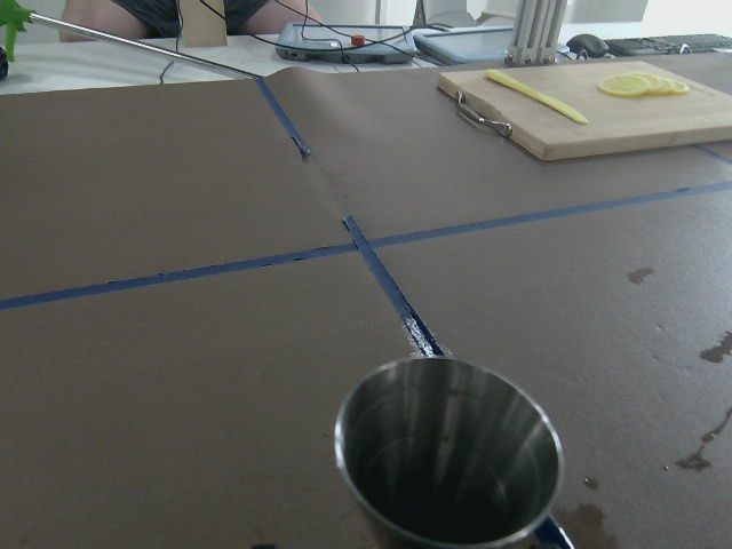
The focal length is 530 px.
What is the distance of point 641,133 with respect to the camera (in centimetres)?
53.0

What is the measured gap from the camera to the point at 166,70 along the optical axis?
1.021 meters

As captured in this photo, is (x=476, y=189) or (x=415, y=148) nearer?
(x=476, y=189)

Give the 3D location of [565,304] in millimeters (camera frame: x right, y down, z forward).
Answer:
(125, 17, 334)

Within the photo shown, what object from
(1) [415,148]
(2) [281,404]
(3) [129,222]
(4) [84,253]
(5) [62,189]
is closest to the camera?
(2) [281,404]

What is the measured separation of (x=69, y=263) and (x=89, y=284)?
3.1 centimetres

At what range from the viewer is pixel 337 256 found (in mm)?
366

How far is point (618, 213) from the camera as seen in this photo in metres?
0.430

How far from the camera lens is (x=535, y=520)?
5.96 inches

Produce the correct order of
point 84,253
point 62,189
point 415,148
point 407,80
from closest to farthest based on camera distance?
point 84,253, point 62,189, point 415,148, point 407,80

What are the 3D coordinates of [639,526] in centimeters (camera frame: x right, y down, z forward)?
(11.3, 10.3, 21.9)

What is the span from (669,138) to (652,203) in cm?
13.9

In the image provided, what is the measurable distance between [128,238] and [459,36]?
3.571 ft

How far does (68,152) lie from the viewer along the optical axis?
18.92 inches

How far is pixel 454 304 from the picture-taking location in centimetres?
33.0

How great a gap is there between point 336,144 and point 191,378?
1.017ft

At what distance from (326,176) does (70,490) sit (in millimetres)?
310

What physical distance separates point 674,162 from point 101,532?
21.60 inches

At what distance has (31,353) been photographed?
0.928 ft

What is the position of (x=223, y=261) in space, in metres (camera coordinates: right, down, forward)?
(-0.096, -0.011, 0.357)

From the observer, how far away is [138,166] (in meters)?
0.463

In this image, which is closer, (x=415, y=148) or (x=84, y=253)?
(x=84, y=253)

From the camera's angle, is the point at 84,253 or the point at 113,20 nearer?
the point at 84,253
